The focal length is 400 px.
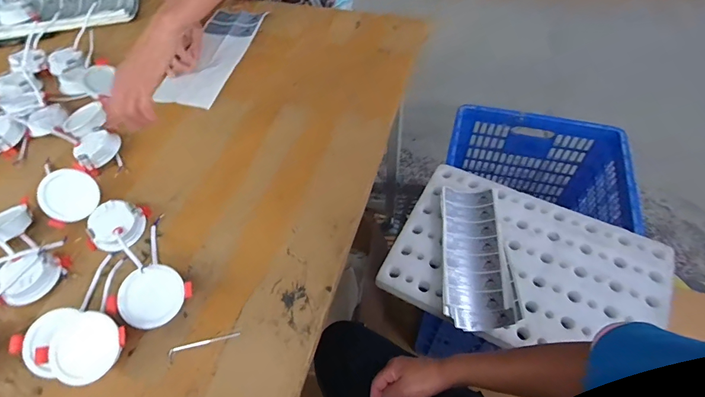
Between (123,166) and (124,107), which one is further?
(123,166)

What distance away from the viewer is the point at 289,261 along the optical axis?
0.530 m

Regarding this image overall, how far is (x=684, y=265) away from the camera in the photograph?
132.8cm

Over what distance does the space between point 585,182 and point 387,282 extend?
0.844 metres

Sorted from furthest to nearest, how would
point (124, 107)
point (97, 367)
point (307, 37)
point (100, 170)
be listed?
point (307, 37)
point (100, 170)
point (124, 107)
point (97, 367)

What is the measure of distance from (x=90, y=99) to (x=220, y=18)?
12.26 inches

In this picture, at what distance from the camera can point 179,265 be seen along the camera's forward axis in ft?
1.736

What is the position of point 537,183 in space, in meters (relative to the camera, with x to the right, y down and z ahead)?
(0.646, -0.051, 1.392)

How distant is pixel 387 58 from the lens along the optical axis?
76.1 cm

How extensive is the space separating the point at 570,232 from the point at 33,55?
1.162 m

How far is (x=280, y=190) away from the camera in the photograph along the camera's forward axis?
1.935 feet

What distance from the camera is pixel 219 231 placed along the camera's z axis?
0.560 m

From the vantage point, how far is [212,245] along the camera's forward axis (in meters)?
0.548

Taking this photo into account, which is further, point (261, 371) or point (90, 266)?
point (90, 266)

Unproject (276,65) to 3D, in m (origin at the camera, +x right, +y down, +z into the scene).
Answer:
(-0.142, -0.251, 0.753)

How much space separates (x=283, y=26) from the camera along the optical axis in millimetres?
813

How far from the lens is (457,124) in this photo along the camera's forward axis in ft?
3.860

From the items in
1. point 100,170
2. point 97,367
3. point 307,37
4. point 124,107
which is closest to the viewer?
point 97,367

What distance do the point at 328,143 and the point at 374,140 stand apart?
7.2cm

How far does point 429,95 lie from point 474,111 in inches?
27.07

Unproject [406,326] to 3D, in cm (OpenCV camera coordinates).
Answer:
(16.0, 38.2, 119.0)

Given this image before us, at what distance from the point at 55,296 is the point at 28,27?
0.594 m

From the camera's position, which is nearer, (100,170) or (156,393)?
(156,393)
